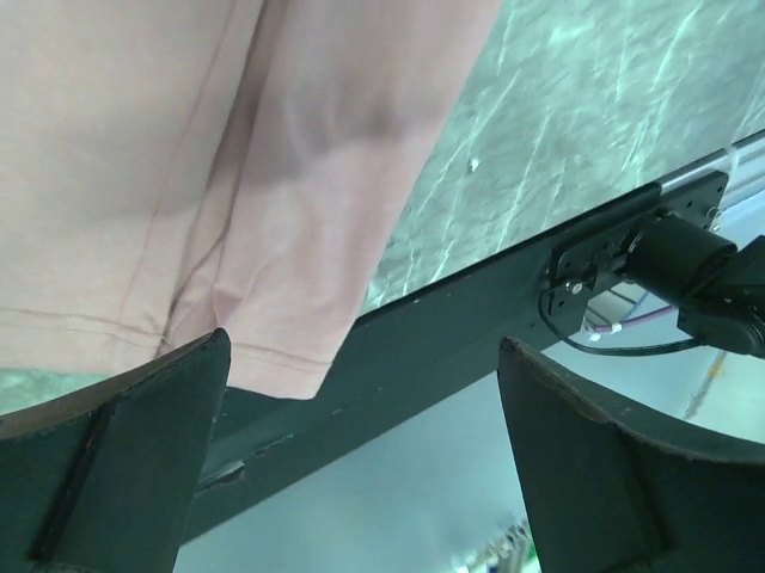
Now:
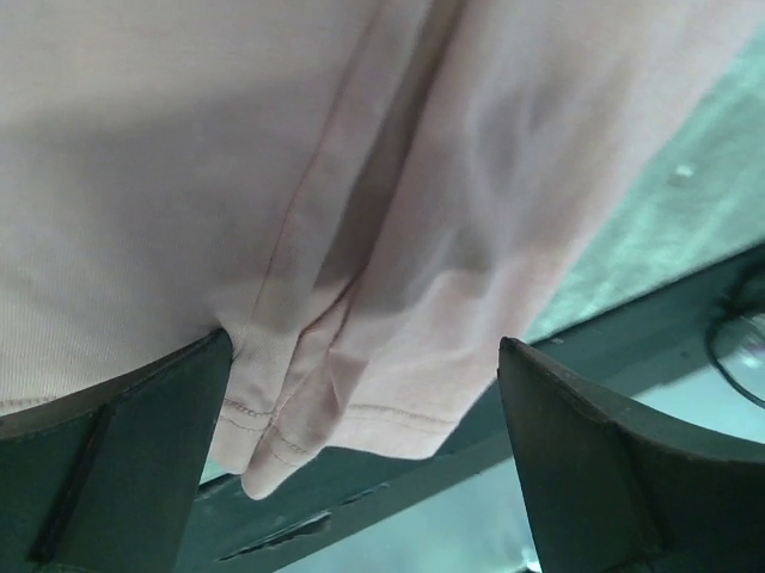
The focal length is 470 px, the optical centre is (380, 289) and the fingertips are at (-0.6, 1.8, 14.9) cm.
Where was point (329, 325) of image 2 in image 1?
[211, 265]
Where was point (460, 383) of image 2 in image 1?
[325, 328]
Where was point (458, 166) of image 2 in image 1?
[287, 141]
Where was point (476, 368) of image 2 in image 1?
[336, 314]
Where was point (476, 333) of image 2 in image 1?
[332, 283]
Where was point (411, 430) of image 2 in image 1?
[290, 369]
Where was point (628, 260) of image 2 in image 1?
[455, 233]
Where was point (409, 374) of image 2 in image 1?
[283, 318]
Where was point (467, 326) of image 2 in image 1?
[324, 276]
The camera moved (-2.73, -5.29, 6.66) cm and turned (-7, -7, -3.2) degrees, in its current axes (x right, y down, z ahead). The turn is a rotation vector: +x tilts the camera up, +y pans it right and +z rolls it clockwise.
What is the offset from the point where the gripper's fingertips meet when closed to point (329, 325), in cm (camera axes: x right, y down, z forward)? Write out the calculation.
Match in image 1: (211, 265)
Lens distortion: small
Without the rotation = (211, 265) rotated by (7, 7, 3.2) degrees = (275, 201)
Shift in y = 201 - 325 = -124 px
Pixels from centre = 201 - 289 = -88 px
Depth = (focal length · move down - pixels from centre · move ahead) / shift = (470 · (-5.29) - (-88) · 6.66) / (-124) = (-2486.3 - (-586.08)) / (-124) = -1900.22 / (-124) = 15.3 cm
Right of the camera = (x - centre x) · depth / focal length = (329 - 380) · 15.3 / 470 = -1.7 cm
Down from the camera = (y - centre y) · depth / focal length = (325 - 289) · 15.3 / 470 = 1.2 cm
Offset = (right, down, depth) - fingertips = (-1.7, 1.2, 15.3) - (-0.6, 1.8, 14.9) = (-1.1, -0.6, 0.4) cm
Between the fingers? maybe
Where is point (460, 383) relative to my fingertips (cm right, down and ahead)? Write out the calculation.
Match in image 1: (325, 328)
Lens distortion: small
Without the rotation = (325, 328) rotated by (7, 7, 3.2) degrees = (382, 269)
Shift in y = 269 - 383 = -114 px
Pixels from centre = 269 - 289 = -20 px
Depth = (focal length · move down - pixels from centre · move ahead) / shift = (470 · (-5.29) - (-20) · 6.66) / (-114) = (-2486.3 - (-133.2)) / (-114) = -2353.1 / (-114) = 20.6 cm
Right of the camera = (x - centre x) · depth / focal length = (460 - 380) · 20.6 / 470 = 3.5 cm
Down from the camera = (y - centre y) · depth / focal length = (383 - 289) · 20.6 / 470 = 4.1 cm
Offset = (right, down, depth) - fingertips = (3.5, 4.1, 20.6) - (-0.6, 1.8, 14.9) = (4.1, 2.3, 5.7) cm
Between the fingers? no
